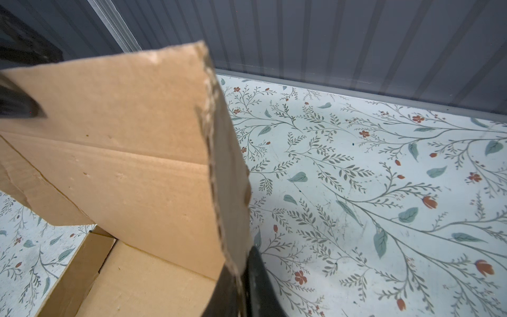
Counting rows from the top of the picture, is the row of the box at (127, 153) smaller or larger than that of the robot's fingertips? smaller
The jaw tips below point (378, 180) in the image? yes
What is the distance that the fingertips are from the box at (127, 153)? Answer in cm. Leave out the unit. 8.2
